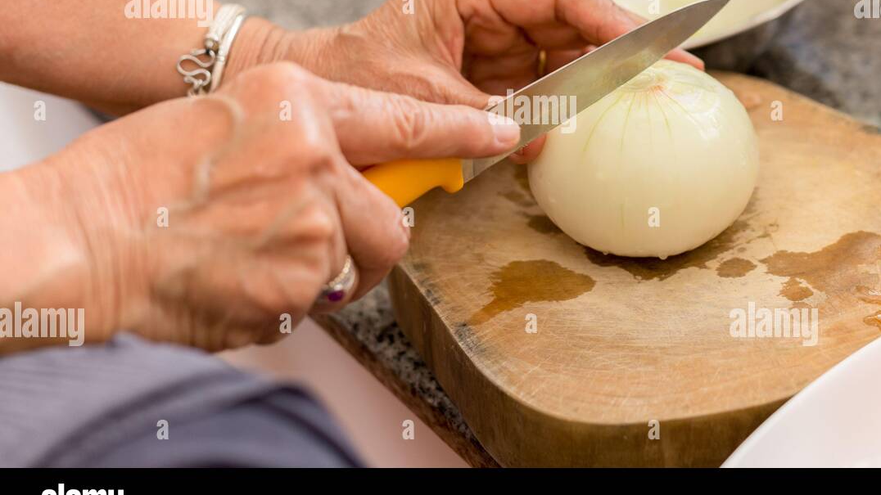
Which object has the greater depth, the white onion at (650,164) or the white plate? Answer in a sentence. Ranking the white onion at (650,164) and the white plate by depth, the farther comes out as the white onion.
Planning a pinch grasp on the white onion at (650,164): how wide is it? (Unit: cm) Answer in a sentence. The physical width of the white onion at (650,164) comes out to 8.6 centimetres.
